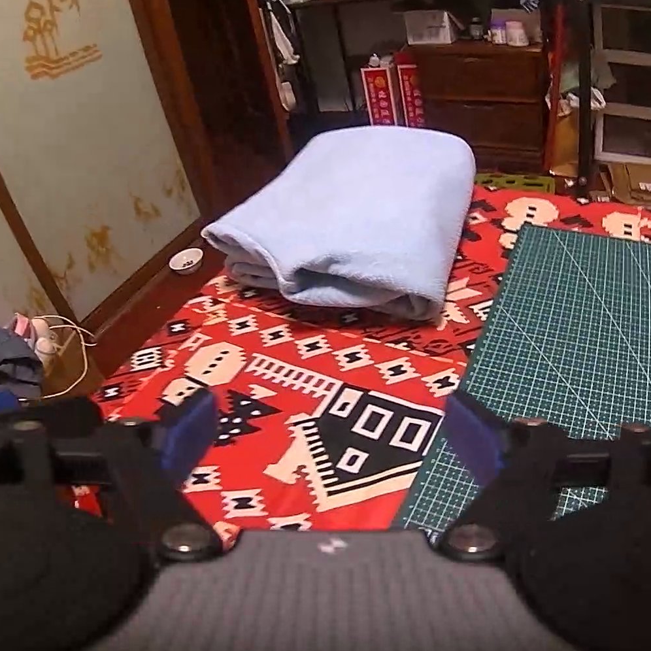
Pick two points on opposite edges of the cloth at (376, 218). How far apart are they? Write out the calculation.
True size ≈ 27.7 cm
Edges: (247, 201), (460, 230)
Apparent size = √((460 - 247)² + (230 - 201)²) = 215 px
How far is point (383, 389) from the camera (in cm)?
46.5
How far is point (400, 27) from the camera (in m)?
1.899
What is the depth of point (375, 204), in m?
0.572
